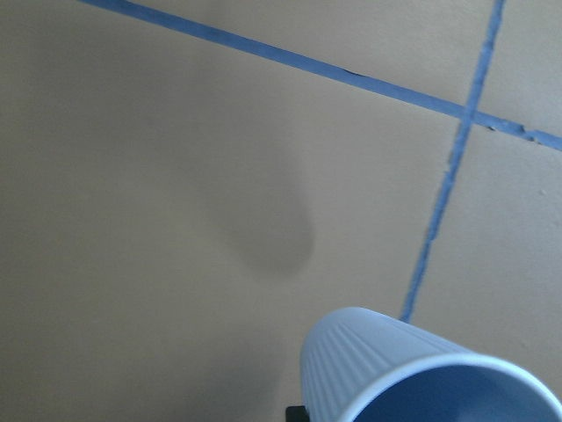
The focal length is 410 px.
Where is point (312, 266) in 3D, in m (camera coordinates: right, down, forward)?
(0.024, 0.041, 0.317)

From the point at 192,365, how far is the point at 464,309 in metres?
0.221

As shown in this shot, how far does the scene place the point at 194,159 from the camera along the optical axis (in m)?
0.303

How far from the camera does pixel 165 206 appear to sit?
304 millimetres

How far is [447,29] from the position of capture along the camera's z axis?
31.4 cm

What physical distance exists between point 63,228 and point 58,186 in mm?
30

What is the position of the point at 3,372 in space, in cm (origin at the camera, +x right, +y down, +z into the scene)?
(-20.6, 11.8, 30.0)

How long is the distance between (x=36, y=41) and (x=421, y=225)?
31.4cm

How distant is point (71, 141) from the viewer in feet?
0.965

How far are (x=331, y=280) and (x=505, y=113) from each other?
19.1cm

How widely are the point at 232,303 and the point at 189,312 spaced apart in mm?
33

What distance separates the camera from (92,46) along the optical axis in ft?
0.954

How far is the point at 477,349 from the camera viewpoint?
13.23 inches

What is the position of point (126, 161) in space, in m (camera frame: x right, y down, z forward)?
(-0.114, -0.038, 0.299)

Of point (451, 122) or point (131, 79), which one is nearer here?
point (131, 79)

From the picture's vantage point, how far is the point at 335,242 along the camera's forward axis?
318 millimetres

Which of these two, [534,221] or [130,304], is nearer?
[130,304]

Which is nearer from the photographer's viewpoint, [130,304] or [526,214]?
[130,304]

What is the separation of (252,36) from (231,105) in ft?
0.174

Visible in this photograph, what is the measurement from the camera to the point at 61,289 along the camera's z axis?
11.85 inches

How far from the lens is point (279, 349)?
0.320m
